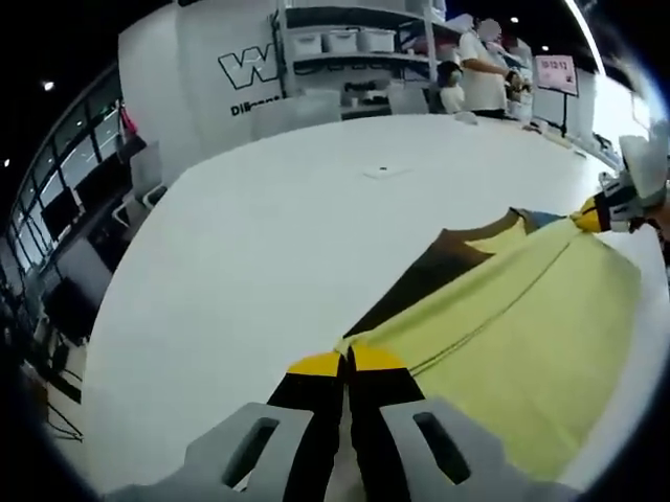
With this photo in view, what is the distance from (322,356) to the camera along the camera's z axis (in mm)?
99

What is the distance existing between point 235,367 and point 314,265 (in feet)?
0.348

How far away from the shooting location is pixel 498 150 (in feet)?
1.368

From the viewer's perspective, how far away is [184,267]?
0.690ft

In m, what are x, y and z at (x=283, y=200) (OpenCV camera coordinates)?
(-0.078, -0.069, 0.292)

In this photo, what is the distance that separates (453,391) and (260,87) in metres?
2.634

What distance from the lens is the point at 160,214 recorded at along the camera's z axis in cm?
35.8

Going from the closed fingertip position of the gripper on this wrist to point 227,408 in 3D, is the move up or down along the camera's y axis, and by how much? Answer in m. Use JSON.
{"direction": "down", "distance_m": 0.048}

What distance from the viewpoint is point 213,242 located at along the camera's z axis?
240 mm

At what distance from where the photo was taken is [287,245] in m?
0.214

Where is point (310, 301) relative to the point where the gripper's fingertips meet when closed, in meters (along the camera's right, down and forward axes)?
(-0.019, -0.013, 0.036)

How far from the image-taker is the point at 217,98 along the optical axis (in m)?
1.637

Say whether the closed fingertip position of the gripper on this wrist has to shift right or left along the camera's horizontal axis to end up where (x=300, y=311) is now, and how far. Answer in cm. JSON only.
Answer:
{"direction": "left", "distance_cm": 2.6}

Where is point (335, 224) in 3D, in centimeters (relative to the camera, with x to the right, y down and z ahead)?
(-0.5, -2.7, 23.1)

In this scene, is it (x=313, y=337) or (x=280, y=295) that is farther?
(x=280, y=295)

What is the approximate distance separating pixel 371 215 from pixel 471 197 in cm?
14.2

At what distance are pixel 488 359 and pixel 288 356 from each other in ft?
0.409

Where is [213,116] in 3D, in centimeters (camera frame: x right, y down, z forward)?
(-132.7, -140.0, 172.5)

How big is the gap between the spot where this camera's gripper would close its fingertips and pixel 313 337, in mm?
21

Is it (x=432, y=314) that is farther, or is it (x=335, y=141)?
(x=335, y=141)

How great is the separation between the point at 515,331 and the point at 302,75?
2666mm

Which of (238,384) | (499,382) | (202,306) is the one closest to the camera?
(499,382)

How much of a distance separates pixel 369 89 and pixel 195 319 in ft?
9.571

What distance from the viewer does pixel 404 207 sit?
24.1 centimetres

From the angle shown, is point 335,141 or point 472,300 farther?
point 335,141

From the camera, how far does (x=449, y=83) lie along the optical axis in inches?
63.08

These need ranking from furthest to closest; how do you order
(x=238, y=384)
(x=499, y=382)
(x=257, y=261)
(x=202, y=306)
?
(x=257, y=261) > (x=202, y=306) > (x=238, y=384) > (x=499, y=382)
